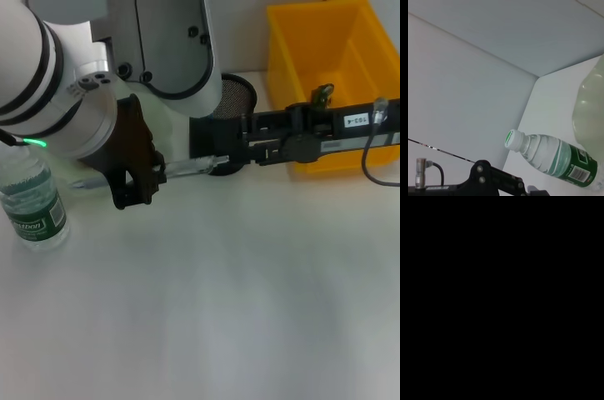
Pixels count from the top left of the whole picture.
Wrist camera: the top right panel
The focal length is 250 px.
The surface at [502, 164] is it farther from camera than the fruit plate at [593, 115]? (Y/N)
Y

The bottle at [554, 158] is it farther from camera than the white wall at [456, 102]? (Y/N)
N

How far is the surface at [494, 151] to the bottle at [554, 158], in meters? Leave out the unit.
0.484

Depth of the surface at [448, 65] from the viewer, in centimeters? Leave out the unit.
79.4

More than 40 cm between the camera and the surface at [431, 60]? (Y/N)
Y

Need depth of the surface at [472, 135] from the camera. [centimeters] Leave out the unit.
81.8

